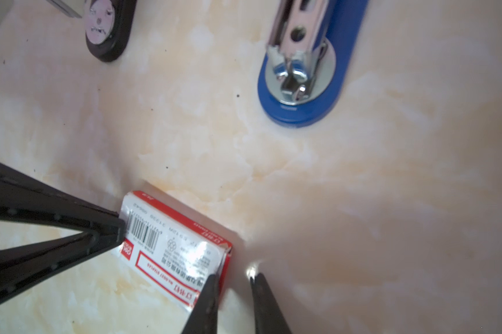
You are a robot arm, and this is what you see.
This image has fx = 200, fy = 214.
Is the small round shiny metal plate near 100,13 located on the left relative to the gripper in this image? Yes
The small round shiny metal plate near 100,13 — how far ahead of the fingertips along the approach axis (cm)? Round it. 10 cm
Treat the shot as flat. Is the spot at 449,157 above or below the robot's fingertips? Above
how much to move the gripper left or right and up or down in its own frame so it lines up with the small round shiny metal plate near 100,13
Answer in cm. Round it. 9 cm left, 12 cm up
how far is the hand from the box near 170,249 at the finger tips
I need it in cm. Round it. 4 cm
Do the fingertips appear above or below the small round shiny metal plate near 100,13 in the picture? Below
